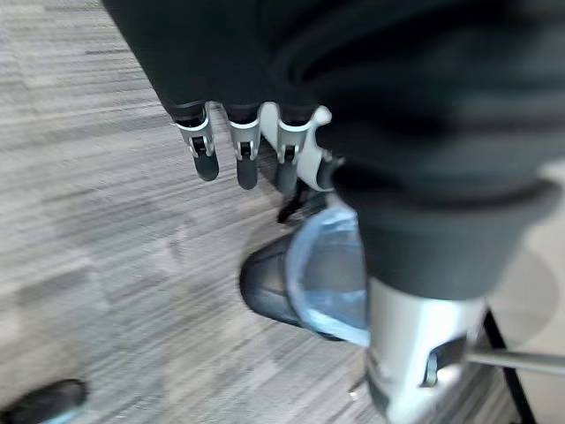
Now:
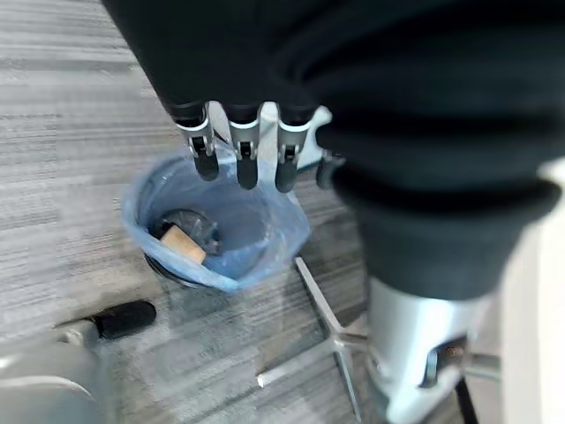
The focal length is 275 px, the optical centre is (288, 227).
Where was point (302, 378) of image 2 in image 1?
hidden
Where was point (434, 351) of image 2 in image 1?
on the gripper
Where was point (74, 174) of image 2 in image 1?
[169, 236]
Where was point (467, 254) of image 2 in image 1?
on the gripper
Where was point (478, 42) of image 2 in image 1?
on the gripper
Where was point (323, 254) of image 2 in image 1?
hidden
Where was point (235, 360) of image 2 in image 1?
[329, 379]
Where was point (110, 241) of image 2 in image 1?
[212, 293]
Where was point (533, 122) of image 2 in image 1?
on the gripper
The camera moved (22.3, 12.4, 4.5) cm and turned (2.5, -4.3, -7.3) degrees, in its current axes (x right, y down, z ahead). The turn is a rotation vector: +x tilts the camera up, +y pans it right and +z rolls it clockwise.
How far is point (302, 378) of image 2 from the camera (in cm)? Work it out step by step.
Match in image 1: hidden, so can't triangulate
Depth by eye ≈ 68.1 cm
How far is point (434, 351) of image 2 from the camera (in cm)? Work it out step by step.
Match in image 1: it moves with the camera, so can't triangulate
Depth by eye ≈ 8.3 cm
